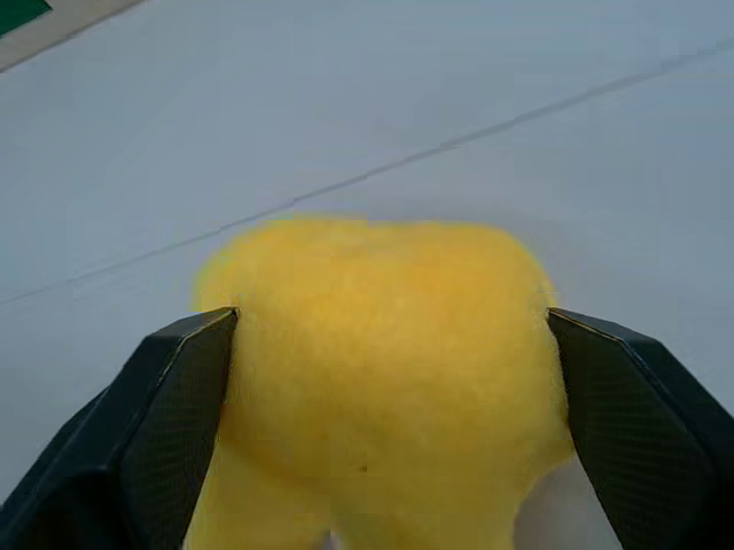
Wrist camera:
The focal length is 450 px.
estimated depth of the toy at (380,354) (millimetres): 74
estimated depth of pixel (164,355) (millimetres): 68
estimated depth of pixel (513,372) (millimetres): 77
estimated depth of pixel (455,142) (millimetres): 160
estimated depth of pixel (345,328) (millimetres): 77
estimated depth of pixel (221,303) (millimetres): 99
depth reading for pixel (414,424) (millimetres): 72
